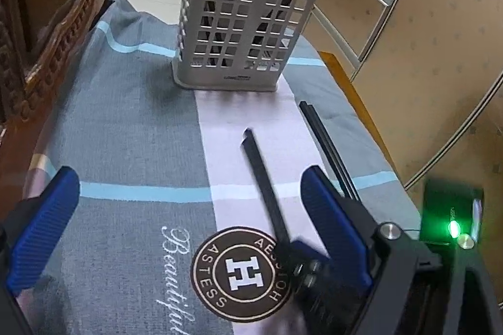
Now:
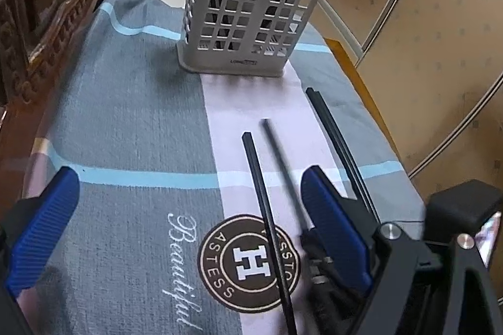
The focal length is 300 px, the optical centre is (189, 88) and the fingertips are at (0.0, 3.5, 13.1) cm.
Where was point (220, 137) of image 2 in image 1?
[213, 152]
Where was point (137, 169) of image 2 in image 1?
[131, 184]
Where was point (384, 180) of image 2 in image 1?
[378, 191]
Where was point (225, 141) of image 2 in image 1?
[218, 155]
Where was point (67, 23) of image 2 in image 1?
[63, 43]
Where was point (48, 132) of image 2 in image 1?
[45, 148]
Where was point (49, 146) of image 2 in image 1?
[46, 161]
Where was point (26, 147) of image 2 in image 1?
[25, 162]
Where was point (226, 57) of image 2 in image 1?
[219, 74]
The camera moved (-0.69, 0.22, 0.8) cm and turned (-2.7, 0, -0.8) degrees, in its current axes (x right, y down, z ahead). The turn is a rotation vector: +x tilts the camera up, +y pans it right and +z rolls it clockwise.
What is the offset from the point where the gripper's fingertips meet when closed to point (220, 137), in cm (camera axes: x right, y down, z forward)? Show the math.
Same point in image 1: (213, 152)
Lens distortion: small
Corrected for the turn = (213, 152) rotated by (2.7, 0, 0.8) degrees = (212, 138)
Shift in x = 212 − 220 = -8 px, too small to triangulate
Depth by eye ≈ 28.1 cm
Right of the camera = (x − centre x) × depth / focal length = (220 − 189) × 28.1 / 300 = 2.9 cm
Down from the camera = (y − centre y) × depth / focal length = (137 − 88) × 28.1 / 300 = 4.6 cm
Offset = (right, down, depth) − fingertips = (2.9, 4.6, 28.1) − (0.0, 3.5, 13.1) = (2.9, 1.1, 15.0) cm
Between the fingers? no
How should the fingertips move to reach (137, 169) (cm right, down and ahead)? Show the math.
Same point in image 1: (131, 184)
Lens distortion: small
Corrected for the turn = (131, 184) rotated by (2.7, 0, 0.8) degrees = (131, 168)
Shift in x = 131 − 137 = -6 px, too small to triangulate
Depth by eye ≈ 24.0 cm
Right of the camera ≈ -4.3 cm
Down from the camera ≈ 6.7 cm
Offset = (right, down, depth) − fingertips = (-4.3, 6.7, 24.0) − (0.0, 3.5, 13.1) = (-4.3, 3.2, 10.9) cm
Between the fingers? no
